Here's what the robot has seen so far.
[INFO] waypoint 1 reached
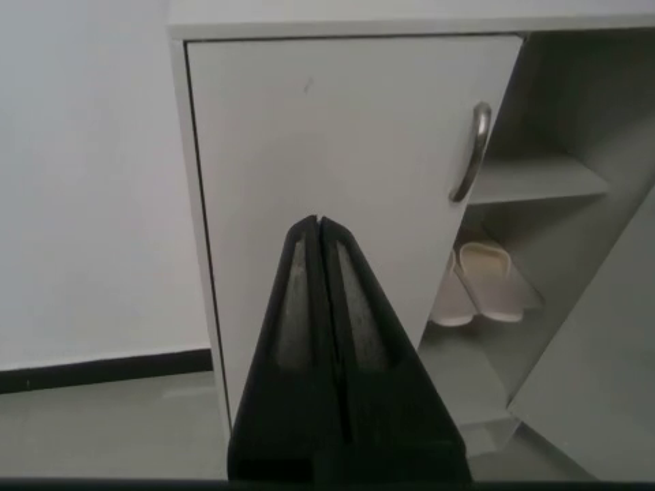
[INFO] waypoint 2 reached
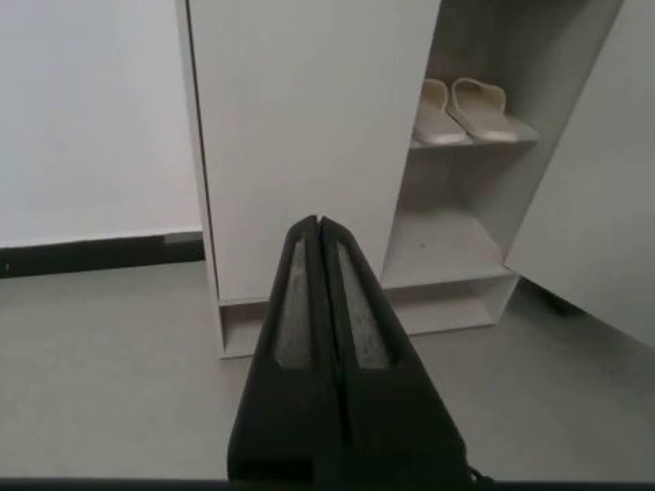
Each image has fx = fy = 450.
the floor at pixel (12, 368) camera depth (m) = 0.665
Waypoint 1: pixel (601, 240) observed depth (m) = 0.583
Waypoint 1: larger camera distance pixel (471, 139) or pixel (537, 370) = pixel (537, 370)
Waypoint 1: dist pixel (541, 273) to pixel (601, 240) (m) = 0.122
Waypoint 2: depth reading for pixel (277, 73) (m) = 0.426
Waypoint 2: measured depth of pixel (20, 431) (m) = 0.600
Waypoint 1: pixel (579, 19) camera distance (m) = 0.330
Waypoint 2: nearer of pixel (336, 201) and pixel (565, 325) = pixel (336, 201)
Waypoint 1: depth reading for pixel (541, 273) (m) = 0.694
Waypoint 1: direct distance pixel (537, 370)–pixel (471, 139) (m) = 0.477
